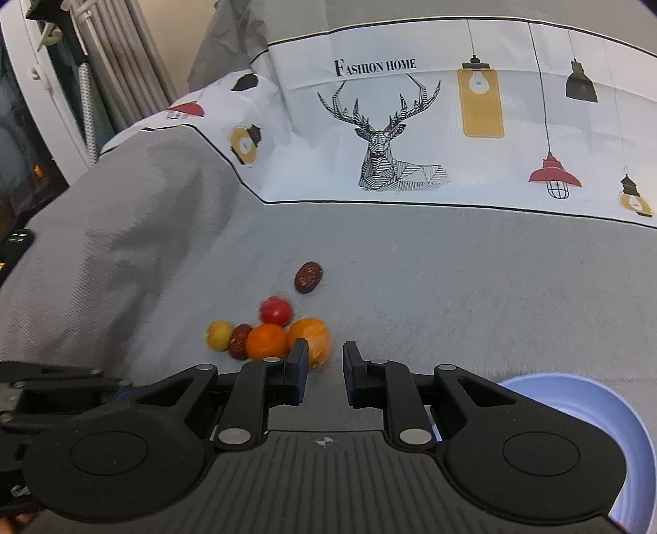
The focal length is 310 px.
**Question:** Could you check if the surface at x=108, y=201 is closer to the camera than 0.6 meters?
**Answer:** Yes

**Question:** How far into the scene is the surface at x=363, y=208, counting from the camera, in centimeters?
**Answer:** 37.9 centimeters

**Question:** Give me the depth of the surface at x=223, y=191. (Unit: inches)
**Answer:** 15.3 inches

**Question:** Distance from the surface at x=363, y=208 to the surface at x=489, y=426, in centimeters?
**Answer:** 34.4 centimeters

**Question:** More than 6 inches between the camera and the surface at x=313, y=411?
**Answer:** Yes

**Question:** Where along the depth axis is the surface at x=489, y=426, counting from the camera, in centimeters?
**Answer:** 5.7 centimeters

